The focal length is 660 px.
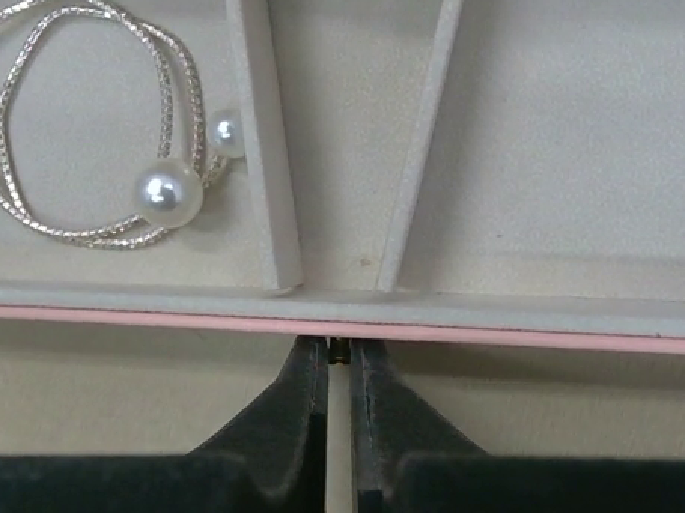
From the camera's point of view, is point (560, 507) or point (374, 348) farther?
point (374, 348)

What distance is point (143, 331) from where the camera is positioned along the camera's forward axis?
0.553ft

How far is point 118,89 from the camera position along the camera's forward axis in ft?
0.528

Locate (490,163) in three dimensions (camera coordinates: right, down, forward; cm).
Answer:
(3.3, -2.1, 14.7)

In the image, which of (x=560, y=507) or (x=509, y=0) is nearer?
(x=560, y=507)

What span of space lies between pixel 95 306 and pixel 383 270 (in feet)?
0.201

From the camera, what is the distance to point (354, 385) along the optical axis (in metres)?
0.106

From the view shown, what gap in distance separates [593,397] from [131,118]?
0.423ft

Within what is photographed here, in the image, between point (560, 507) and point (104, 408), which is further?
point (104, 408)

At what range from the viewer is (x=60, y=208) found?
16.4cm

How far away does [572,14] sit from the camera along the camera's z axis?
144 millimetres

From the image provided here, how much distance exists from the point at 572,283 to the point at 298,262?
0.062 meters

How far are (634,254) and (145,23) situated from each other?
125 mm

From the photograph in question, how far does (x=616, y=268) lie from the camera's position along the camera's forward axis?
14.4cm

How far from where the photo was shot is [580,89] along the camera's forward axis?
0.471 ft

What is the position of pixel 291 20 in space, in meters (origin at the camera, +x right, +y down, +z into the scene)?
(-0.012, -0.056, 0.155)

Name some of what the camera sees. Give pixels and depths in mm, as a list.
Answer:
- drawer [601,331]: 118 mm

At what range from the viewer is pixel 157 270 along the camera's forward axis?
0.160 m
